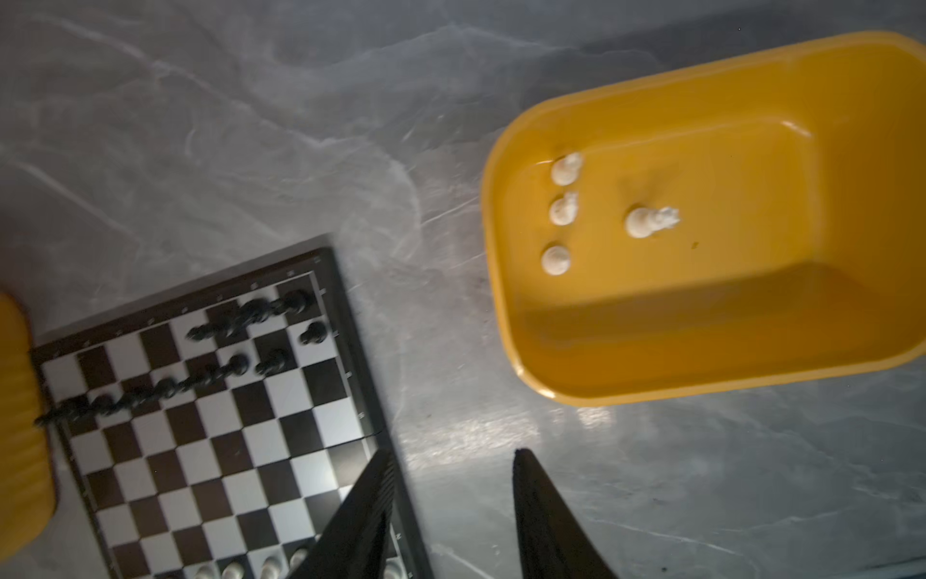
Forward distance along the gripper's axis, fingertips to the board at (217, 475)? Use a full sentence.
The along-axis distance from the fingertips to the board at (217, 475) works out to 11.3cm.
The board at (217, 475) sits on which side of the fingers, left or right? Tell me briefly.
The board at (217, 475) lies to the gripper's left.
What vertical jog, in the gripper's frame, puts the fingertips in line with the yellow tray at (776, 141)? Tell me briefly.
Move the gripper 6.7cm up.
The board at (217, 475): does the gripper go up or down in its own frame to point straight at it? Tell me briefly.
Move the gripper down.
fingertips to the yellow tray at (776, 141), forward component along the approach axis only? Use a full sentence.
The remaining forward travel before the fingers are even with the yellow tray at (776, 141) is 17.8cm.
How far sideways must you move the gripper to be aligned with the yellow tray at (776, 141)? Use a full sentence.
The horizontal offset in the image from the tool tip to the yellow tray at (776, 141) is 22.8cm right.
